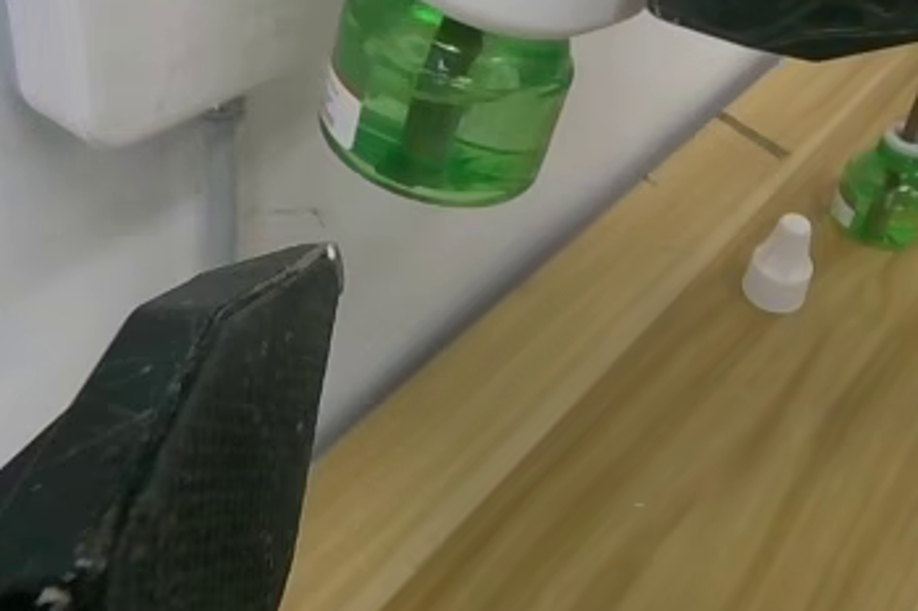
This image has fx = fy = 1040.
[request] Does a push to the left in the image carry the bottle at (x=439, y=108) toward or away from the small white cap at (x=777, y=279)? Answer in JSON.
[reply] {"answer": "away from"}
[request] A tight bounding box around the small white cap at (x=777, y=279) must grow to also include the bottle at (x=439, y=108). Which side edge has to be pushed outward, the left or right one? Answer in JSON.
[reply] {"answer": "left"}
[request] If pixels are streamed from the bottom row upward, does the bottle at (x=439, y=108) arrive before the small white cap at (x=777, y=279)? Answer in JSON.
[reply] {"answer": "no"}
